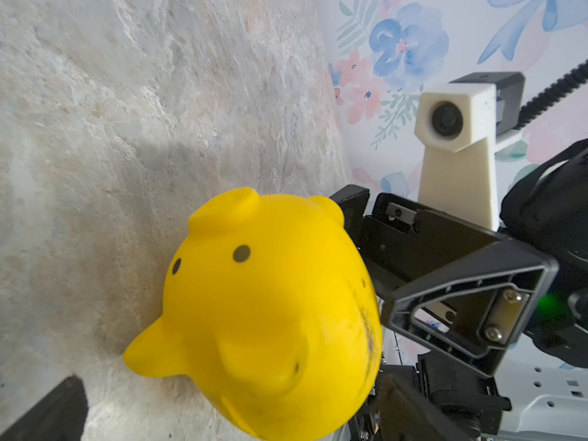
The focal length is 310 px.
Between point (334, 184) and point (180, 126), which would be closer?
point (180, 126)

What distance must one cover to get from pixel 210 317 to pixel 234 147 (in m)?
0.171

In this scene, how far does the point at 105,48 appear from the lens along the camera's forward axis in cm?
14.7

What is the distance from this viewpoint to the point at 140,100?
16.5 centimetres

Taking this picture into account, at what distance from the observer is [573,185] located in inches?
8.71

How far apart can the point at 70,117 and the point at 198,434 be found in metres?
0.167

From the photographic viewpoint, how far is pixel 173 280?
120 mm

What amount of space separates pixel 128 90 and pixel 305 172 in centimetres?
27.3

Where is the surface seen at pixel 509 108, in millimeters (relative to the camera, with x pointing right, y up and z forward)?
(115, 58, 196)

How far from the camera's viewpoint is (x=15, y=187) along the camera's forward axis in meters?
0.099

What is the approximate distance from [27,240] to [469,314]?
0.209 meters

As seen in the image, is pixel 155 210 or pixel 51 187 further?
pixel 155 210

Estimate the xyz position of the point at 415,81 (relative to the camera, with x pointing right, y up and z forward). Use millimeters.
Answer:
(231, 258, 665)

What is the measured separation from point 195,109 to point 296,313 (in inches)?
6.49

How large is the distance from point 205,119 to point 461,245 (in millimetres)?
184

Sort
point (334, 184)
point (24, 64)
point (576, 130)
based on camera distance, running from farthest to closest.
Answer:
1. point (576, 130)
2. point (334, 184)
3. point (24, 64)

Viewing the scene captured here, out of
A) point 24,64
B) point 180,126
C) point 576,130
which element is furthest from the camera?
point 576,130

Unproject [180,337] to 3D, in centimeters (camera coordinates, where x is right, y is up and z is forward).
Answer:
(-4.4, -4.2, 11.4)

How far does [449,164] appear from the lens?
0.214m

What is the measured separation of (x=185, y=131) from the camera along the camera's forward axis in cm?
20.0

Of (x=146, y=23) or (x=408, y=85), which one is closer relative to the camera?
(x=146, y=23)

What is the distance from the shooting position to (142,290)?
146 millimetres

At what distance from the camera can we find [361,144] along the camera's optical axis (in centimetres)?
71.2
